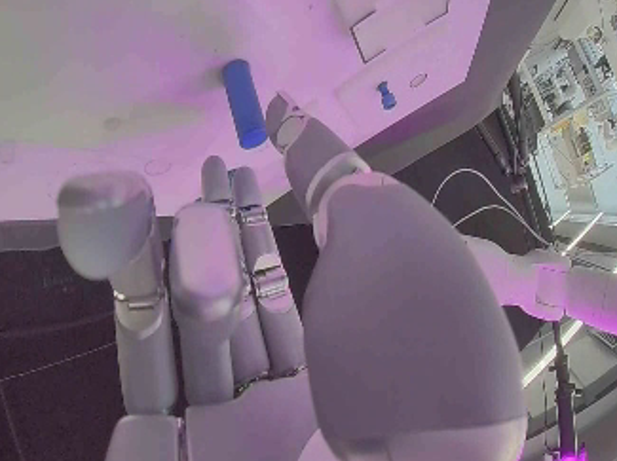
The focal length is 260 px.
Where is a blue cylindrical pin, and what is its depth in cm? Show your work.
Location: (240, 86)
Endpoints: (233, 59), (255, 146)
Apparent size = √((255 - 233)² + (146 - 59)²) = 90 px
Actual size ≈ 4.3 cm
Depth = focal length · actual size / apparent size = 260 · 4.3 / 90 = 12.4 cm
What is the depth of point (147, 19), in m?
0.08
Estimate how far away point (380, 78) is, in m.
0.22
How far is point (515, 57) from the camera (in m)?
0.31
